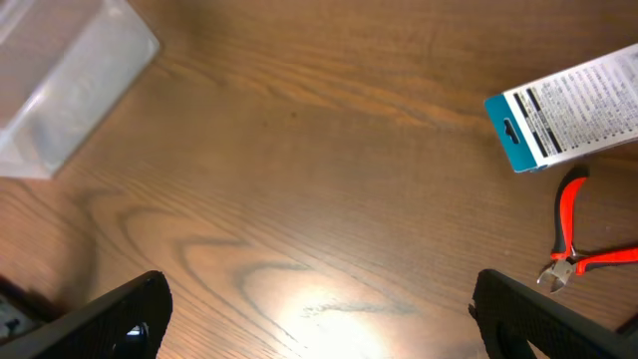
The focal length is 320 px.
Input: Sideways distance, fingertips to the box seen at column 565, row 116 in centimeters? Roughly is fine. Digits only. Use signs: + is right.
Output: +21
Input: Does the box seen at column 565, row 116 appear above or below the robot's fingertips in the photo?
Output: Above
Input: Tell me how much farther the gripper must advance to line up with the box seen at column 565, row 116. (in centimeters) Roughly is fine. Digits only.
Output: 20
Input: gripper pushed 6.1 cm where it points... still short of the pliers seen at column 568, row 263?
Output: Yes
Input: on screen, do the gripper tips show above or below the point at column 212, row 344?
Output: Above
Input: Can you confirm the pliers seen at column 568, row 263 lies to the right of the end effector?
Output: Yes
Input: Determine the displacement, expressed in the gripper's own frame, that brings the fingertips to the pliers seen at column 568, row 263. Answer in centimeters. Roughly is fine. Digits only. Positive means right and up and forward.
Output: [+21, -11, +15]
